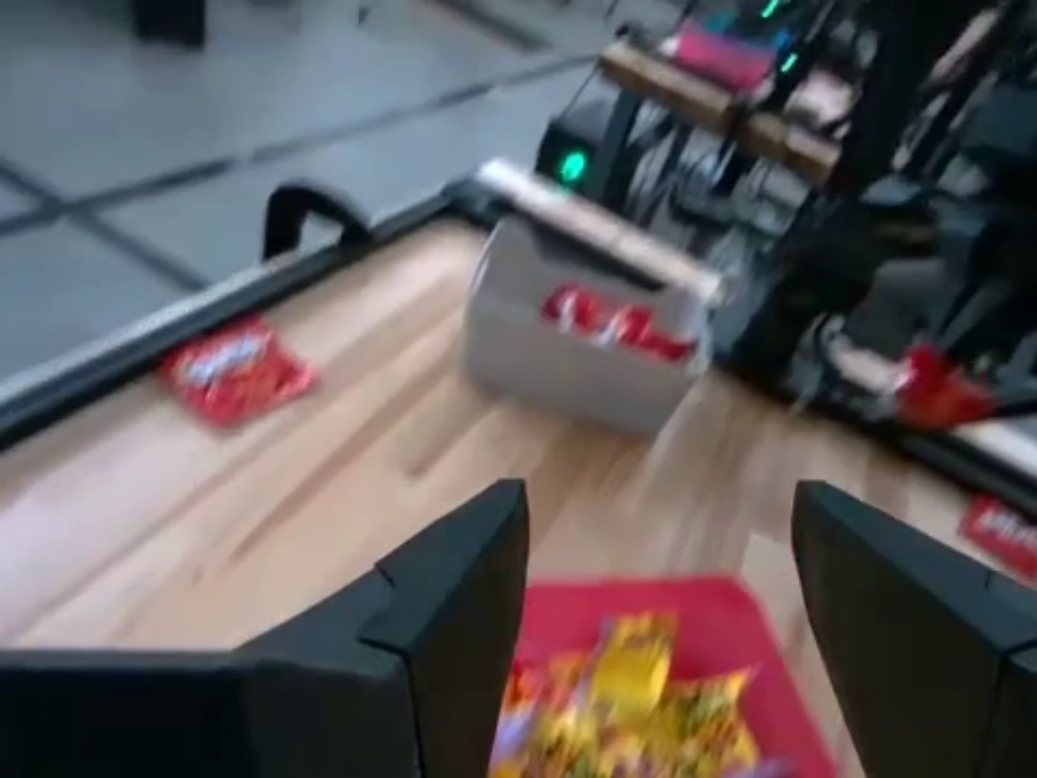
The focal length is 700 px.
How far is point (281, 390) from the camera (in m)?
0.48
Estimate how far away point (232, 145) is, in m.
2.37
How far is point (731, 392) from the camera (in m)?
0.69
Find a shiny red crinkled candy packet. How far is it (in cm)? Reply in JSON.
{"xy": [234, 374], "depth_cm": 47.0}
